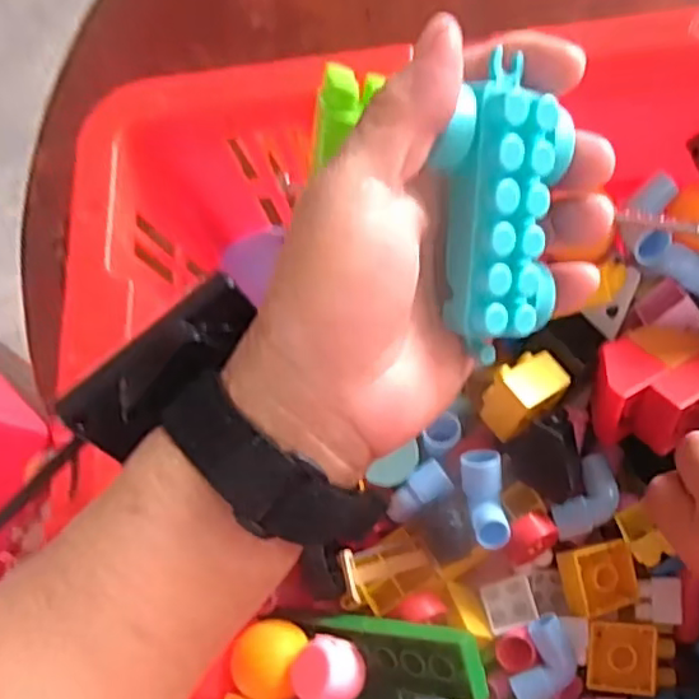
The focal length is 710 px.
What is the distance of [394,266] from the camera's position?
0.208 meters

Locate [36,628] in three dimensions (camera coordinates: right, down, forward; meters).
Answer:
(-0.085, 0.080, 0.204)

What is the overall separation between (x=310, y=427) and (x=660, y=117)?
233 millimetres

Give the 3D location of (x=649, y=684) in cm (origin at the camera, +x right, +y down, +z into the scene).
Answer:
(13.8, 15.4, 28.3)

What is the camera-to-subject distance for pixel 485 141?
0.221 meters

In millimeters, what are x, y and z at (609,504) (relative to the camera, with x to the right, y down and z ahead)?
(127, 76, 319)

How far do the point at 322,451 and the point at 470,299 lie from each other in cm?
6.7

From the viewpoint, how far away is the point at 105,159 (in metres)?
0.354

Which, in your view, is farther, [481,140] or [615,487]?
[615,487]

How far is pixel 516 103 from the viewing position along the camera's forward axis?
21.6 cm

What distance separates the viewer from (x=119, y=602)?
20.6cm

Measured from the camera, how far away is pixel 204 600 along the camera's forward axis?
21.6 centimetres

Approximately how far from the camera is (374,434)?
21.9 centimetres

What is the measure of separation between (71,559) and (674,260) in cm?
28.3

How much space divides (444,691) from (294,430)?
14.7 centimetres

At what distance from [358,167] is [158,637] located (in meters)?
0.145

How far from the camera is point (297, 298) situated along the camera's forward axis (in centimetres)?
20.5

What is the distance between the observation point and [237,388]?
0.213 metres

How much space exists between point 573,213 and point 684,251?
12.6cm
